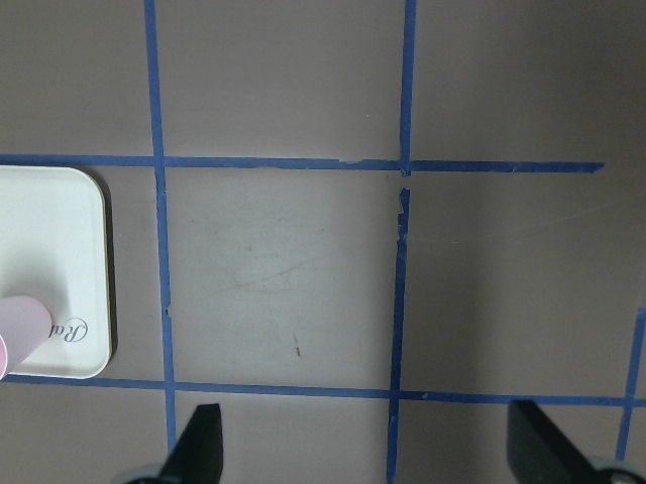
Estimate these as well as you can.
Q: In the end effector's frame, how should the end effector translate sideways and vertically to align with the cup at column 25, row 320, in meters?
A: Left: 0.305 meters, down: 0.049 meters
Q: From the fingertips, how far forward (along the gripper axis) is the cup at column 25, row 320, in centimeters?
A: 28.6 centimeters
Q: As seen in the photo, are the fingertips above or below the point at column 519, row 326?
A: Below
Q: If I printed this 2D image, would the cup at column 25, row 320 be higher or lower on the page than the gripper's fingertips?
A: Higher
